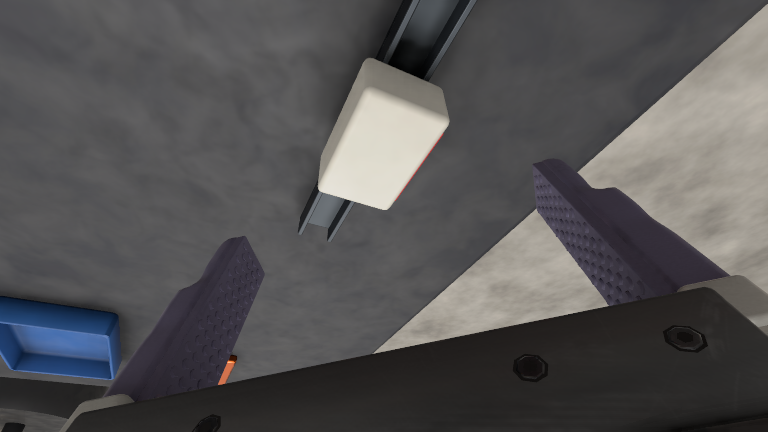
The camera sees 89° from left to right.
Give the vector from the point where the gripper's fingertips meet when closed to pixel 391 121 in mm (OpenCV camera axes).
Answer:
(2, -52, 53)

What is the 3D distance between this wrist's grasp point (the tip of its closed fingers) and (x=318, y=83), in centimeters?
13.6

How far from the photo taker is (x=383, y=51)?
22.0 cm

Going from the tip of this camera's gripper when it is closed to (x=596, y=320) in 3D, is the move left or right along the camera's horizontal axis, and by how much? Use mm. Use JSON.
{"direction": "right", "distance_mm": 30}

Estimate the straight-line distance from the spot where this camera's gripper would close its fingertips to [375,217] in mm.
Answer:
197

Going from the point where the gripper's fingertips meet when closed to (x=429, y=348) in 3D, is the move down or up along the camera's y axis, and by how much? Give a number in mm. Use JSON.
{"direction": "down", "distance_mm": 19}

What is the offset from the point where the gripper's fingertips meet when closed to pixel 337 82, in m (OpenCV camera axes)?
(-0.031, -0.087, 0.095)

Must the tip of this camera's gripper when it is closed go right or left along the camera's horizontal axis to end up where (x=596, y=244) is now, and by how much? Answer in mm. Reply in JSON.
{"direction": "right", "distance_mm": 52}

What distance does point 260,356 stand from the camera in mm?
582

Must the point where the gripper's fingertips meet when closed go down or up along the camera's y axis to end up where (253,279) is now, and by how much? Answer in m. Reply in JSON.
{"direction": "down", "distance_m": 0.022}

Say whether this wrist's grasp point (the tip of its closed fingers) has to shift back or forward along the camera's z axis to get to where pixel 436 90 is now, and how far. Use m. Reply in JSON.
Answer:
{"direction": "forward", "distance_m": 0.070}

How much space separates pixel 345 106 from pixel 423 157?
0.054 meters

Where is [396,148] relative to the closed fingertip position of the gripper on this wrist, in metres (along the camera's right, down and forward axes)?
(0.005, -0.040, 0.067)

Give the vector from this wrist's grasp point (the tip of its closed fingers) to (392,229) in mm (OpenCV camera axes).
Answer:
(6, 10, 210)

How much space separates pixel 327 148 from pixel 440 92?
77mm

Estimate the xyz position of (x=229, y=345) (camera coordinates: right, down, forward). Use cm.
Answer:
(-4.9, 4.1, 12.5)

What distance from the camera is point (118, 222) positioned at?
0.343 metres

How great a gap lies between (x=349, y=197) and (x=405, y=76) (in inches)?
3.15

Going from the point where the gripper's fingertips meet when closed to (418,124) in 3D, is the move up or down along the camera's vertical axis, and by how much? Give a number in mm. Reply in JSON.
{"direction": "up", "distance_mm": 51}

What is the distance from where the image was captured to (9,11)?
210 mm
